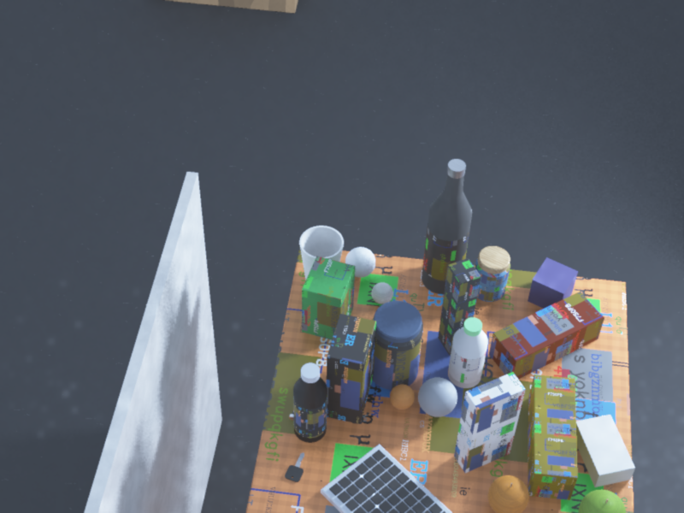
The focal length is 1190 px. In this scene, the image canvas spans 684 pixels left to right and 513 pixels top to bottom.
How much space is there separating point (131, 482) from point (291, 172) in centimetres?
156.8

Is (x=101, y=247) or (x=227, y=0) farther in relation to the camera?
(x=227, y=0)

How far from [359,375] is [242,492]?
34.67 inches

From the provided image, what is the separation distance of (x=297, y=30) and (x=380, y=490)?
2.16 meters

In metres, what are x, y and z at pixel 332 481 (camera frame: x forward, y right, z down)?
(1.934, -0.016, 0.367)

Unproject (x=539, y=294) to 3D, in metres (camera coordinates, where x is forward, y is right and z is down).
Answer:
(2.178, 0.361, 0.070)

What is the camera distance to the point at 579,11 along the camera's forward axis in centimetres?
386.6

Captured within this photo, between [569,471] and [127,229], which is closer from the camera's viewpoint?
[569,471]

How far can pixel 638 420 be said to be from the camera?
9.313 feet

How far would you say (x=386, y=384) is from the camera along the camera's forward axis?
6.739ft

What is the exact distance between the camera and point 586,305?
6.958ft

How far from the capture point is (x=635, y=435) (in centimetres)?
281.0

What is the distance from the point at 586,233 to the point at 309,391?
1.54 m

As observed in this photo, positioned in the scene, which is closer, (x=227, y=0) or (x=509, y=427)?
(x=509, y=427)

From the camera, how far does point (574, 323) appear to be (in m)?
2.09

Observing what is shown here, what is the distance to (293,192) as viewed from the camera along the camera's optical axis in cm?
330.3

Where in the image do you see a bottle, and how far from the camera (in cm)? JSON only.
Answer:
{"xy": [468, 354], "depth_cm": 200.2}

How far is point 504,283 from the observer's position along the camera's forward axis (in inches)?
85.43
